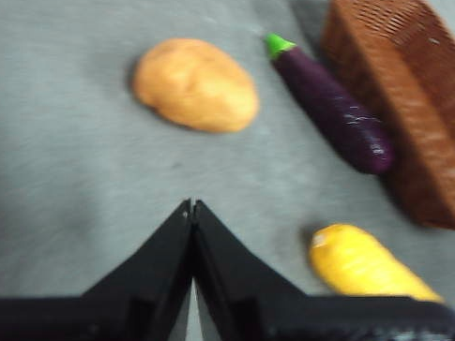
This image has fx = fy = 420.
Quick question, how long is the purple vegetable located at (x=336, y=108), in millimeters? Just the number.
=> 169
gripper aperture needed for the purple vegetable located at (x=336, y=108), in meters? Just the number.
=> 0.04
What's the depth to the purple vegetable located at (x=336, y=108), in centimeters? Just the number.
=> 38
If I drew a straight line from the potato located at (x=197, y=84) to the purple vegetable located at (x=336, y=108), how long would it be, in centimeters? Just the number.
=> 16
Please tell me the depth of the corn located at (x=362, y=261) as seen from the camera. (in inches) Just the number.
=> 12
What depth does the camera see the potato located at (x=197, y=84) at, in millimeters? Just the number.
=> 287
